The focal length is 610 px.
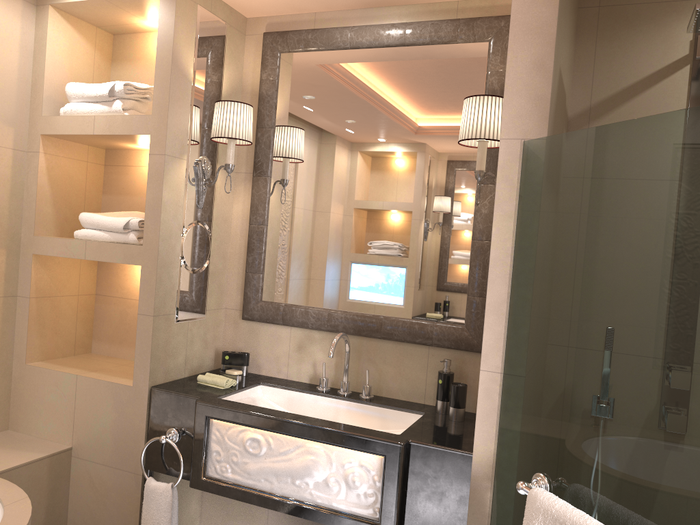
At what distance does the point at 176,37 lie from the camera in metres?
2.39

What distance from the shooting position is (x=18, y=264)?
269 cm

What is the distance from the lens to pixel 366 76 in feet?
8.44

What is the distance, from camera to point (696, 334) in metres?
3.51

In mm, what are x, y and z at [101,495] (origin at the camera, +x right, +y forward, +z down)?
(-1024, 2499, 962)

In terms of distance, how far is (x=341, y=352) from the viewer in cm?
263

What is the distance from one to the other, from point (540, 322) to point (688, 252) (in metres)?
1.03

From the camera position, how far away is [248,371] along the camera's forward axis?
9.22ft

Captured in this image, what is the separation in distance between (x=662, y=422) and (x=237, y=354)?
2.39 metres

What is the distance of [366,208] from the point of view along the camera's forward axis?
101 inches

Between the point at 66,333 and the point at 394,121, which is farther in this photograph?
the point at 66,333

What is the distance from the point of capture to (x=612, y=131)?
3865 mm

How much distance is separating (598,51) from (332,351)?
1.51m

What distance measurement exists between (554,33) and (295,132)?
4.44 ft

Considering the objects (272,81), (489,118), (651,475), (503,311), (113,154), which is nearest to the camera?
(503,311)

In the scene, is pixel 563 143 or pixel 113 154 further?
pixel 563 143

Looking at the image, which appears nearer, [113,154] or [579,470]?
[113,154]

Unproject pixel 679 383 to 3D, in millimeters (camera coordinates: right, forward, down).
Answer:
(1860, 3418, 684)

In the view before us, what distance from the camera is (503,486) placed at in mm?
3077

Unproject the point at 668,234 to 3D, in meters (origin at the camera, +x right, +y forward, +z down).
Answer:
(1.94, 3.68, -0.17)

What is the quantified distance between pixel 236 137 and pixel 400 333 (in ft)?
3.43

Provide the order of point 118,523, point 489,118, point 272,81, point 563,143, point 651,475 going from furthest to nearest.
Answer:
point 563,143, point 651,475, point 272,81, point 118,523, point 489,118

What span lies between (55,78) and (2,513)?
5.89 feet
